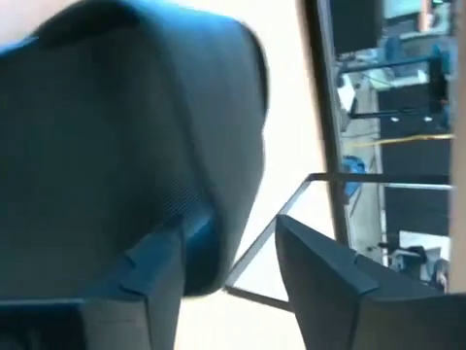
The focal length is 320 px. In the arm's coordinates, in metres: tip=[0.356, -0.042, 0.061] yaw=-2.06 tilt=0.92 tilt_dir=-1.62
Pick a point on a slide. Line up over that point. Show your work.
Slide: pixel (74, 146)
Going straight down, the gripper lands at: (230, 227)
Offset right in the picture ~ -0.035 m
Offset up in the picture ~ 0.028 m
Picture right, in the arm's axes = (cos(yaw), sin(yaw)) = (cos(-2.06), sin(-2.06)) = (-0.470, -0.883)
Picture up, in the arm's axes = (-sin(yaw), cos(yaw)) = (0.883, -0.470)
Move = offset right * picture right + offset up * picture up = -0.035 * (-0.470, -0.883) + 0.028 * (0.883, -0.470) = (0.041, 0.018) m
Target = tip + move = (0.356, -0.042) + (0.041, 0.018) = (0.397, -0.024) m
Distance to move = sqrt(0.041**2 + 0.018**2) = 0.045 m
Lined up before moving (within 0.02 m)? 0.045 >= 0.02, so no
